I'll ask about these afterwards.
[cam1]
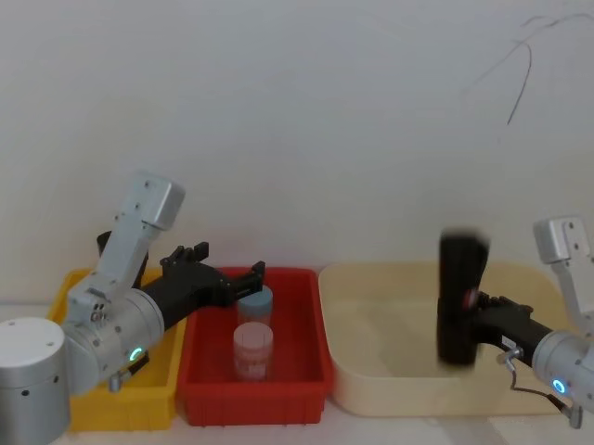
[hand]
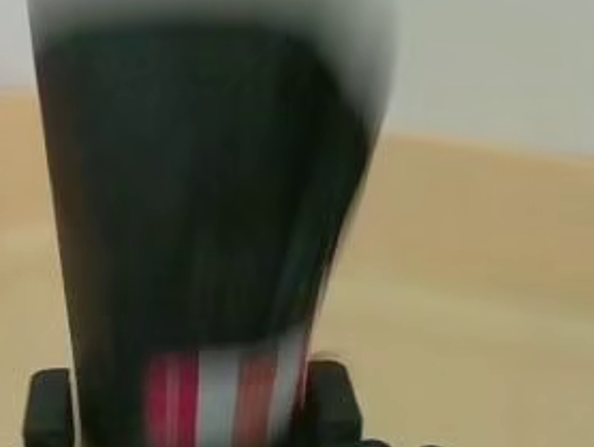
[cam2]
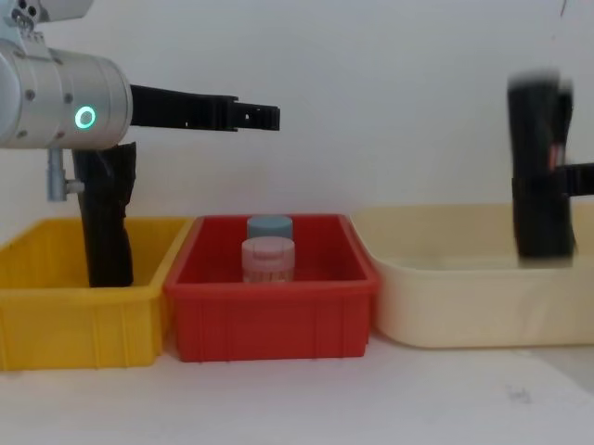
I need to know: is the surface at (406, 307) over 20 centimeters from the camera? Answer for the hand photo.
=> yep
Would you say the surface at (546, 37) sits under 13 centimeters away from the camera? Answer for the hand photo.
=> nope
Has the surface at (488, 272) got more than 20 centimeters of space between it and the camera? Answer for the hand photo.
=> yep
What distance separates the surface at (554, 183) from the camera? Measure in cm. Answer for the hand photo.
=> 33.7
